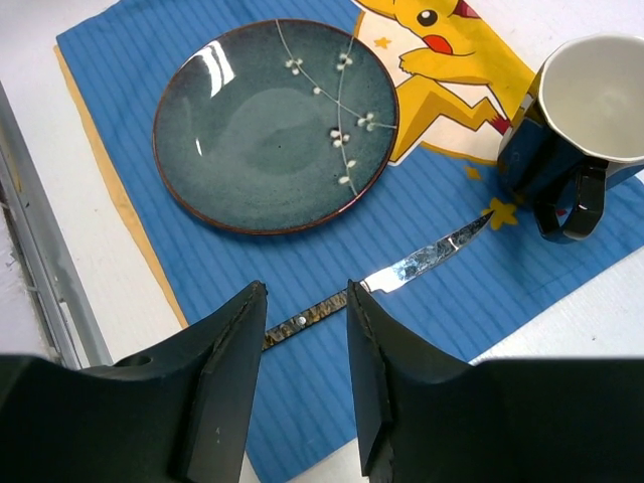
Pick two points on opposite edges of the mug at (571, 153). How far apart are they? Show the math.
Real size ~ 11.9 cm
Edge pixels: (571, 41), (571, 240)
Size in the image = 240 - 41 = 199 px
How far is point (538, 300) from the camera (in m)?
0.293
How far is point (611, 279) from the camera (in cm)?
29.6
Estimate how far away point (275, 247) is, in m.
0.326
